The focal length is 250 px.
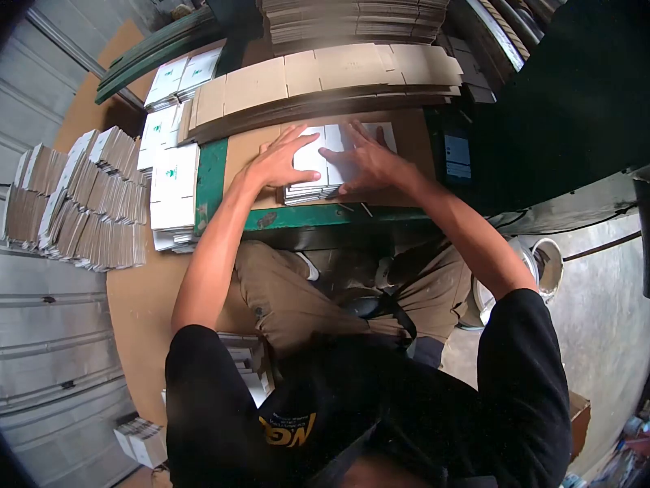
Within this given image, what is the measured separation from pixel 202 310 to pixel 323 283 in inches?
34.73

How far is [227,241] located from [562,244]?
6.331ft

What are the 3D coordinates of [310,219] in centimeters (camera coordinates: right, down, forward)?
(-3.3, -5.4, 54.2)

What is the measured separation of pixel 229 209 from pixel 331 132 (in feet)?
0.901

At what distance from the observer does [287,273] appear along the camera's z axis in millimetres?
624

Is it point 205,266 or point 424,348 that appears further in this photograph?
point 424,348

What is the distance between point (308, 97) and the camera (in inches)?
18.61

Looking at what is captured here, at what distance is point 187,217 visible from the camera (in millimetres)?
558

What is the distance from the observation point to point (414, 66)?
1.453 ft

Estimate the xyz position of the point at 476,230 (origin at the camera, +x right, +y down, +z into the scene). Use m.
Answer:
(0.215, -0.019, 0.308)

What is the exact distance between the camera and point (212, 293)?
1.057ft

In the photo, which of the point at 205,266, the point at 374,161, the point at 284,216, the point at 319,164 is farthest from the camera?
the point at 284,216

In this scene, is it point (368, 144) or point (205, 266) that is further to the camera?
point (368, 144)

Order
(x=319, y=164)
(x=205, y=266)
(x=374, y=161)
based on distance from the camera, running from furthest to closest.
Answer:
(x=319, y=164)
(x=374, y=161)
(x=205, y=266)

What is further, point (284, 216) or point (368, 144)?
point (284, 216)

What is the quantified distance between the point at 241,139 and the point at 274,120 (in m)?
0.105

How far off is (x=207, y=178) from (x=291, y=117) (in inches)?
10.38

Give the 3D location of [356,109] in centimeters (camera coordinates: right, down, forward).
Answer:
(7.3, -32.1, 53.0)

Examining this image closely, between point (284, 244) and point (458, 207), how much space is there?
2.889 feet

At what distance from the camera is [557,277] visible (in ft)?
2.970

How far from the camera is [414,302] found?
1.905ft

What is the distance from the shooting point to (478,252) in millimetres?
302

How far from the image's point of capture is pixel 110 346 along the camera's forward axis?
127.7 centimetres
